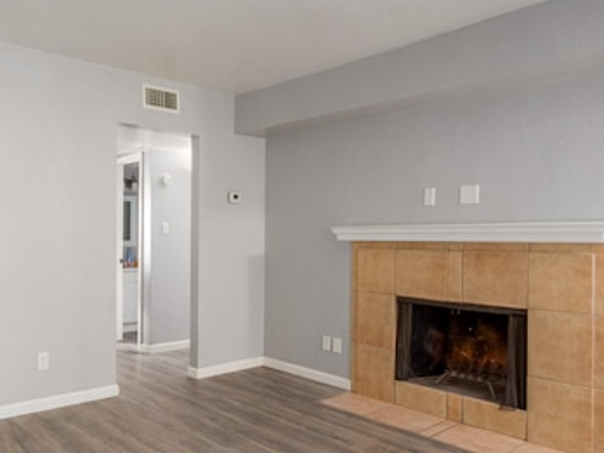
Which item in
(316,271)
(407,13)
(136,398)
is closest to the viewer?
(407,13)

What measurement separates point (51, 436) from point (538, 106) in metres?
3.67

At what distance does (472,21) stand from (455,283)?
1.68 meters

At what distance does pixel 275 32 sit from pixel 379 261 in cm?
189

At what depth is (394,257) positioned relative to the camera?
432 cm

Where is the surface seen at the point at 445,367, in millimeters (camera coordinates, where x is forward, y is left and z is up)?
(4355, -1059, -1065)

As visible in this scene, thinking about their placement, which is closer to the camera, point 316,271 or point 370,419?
point 370,419

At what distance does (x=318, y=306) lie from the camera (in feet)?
16.1

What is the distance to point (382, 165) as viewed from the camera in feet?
14.8

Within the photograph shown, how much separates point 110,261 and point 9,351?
980mm

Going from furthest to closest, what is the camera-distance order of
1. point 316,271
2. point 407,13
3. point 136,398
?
point 316,271 → point 136,398 → point 407,13

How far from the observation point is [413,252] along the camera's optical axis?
4.22m

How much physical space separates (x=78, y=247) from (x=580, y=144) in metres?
3.38

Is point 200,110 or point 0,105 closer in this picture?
point 0,105

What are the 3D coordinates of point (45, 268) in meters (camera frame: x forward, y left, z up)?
(3.80, 1.85, -0.30)

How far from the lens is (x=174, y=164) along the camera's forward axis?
19.9 feet

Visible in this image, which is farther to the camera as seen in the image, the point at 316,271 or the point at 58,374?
the point at 316,271

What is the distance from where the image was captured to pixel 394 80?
3.98 m

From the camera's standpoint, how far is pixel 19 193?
3.67 metres

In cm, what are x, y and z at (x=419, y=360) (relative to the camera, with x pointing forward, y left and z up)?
(435, -87, -102)

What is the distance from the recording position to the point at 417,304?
4302 millimetres

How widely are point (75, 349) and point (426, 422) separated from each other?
8.36 ft

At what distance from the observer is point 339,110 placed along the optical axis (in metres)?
4.34
